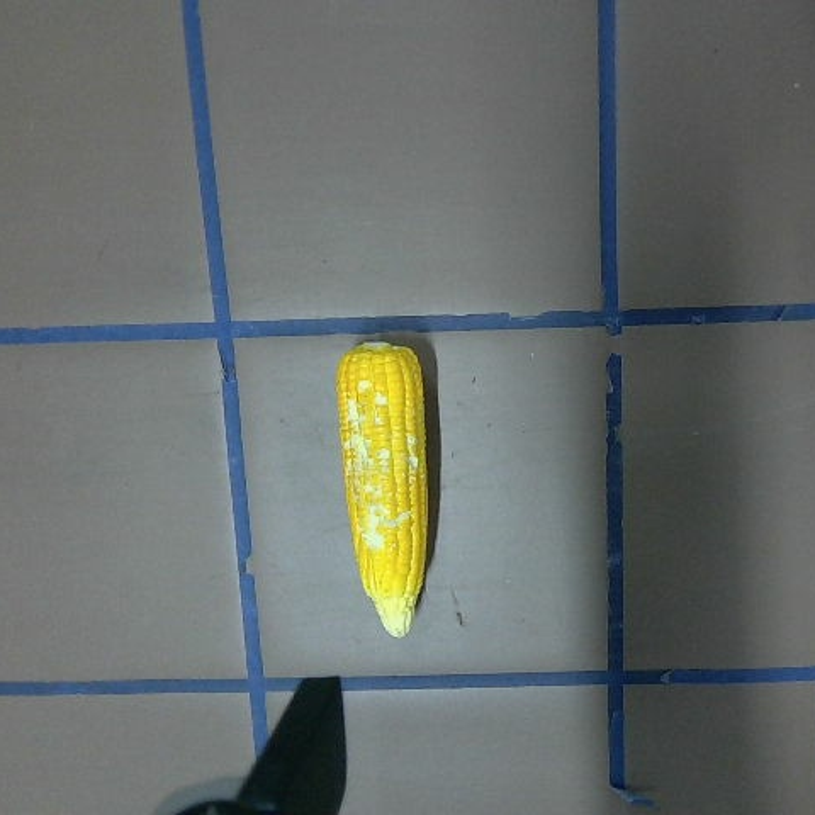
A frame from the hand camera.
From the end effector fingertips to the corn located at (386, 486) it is 29.9 cm.
